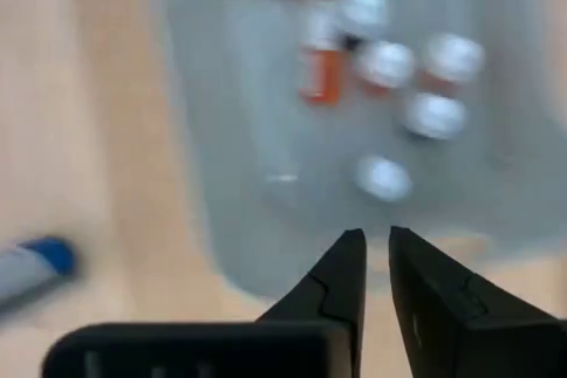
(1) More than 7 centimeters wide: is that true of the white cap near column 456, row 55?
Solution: No
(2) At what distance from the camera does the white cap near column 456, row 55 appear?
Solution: I'd say 19 centimeters.
